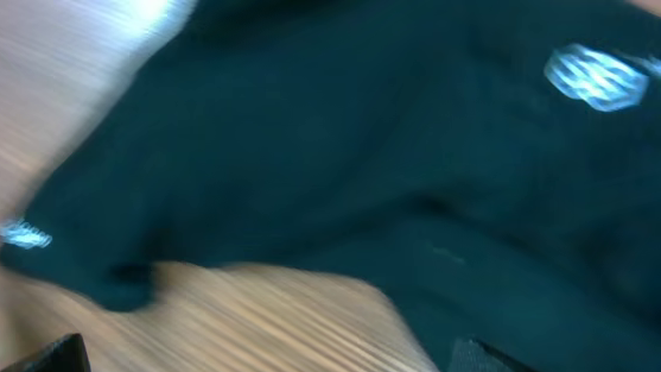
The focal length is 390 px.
Question: Width of the white logo located at (597,75) please. Give it in centimeters.
Answer: approx. 2.4 cm

Question: I want to know how far the white logo located at (597,75) is from the camera. Give it in centimeters.
Answer: approx. 19.0 cm

